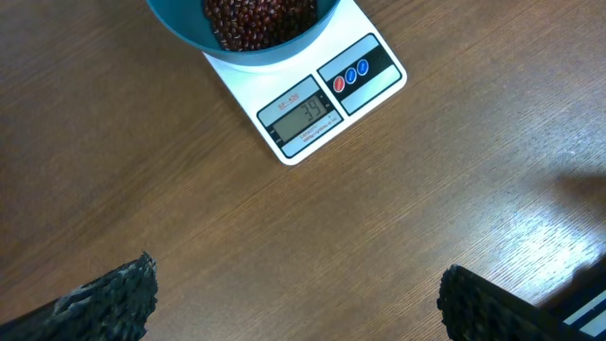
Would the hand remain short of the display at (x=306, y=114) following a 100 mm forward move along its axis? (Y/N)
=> Y
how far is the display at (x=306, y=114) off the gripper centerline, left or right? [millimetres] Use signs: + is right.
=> 3
